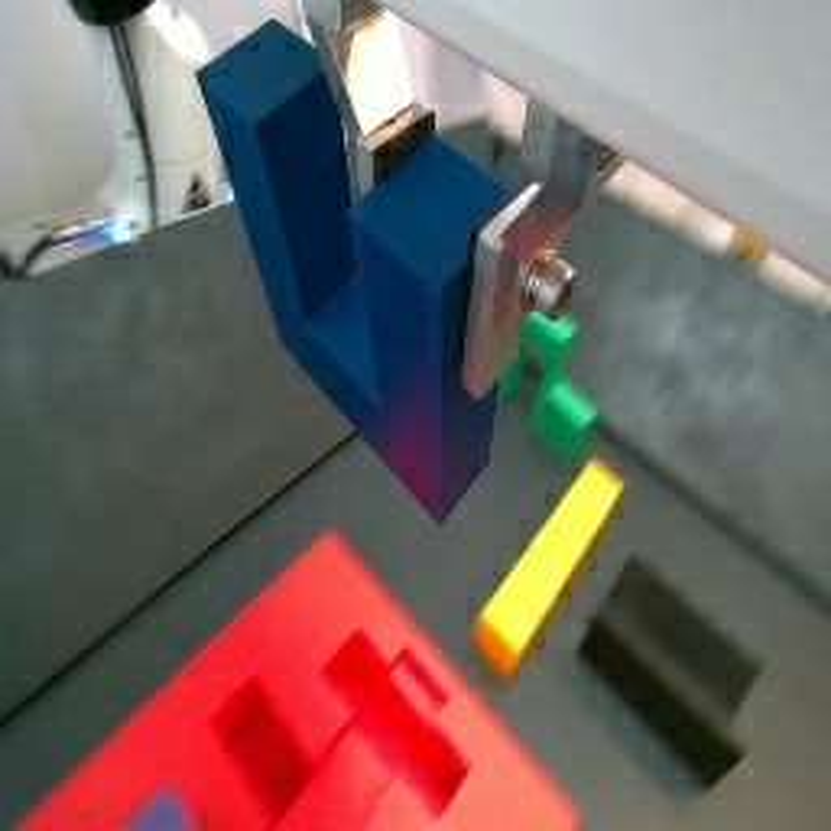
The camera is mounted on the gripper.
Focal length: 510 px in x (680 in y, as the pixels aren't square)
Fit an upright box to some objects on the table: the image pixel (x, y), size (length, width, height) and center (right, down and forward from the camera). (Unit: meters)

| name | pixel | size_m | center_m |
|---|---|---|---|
| yellow rectangular block | [508, 628] | [0.207, 0.041, 0.038] | [0.129, 0.103, 0.474] |
| black plastic block | [686, 680] | [0.117, 0.088, 0.049] | [0.213, 0.154, 0.426] |

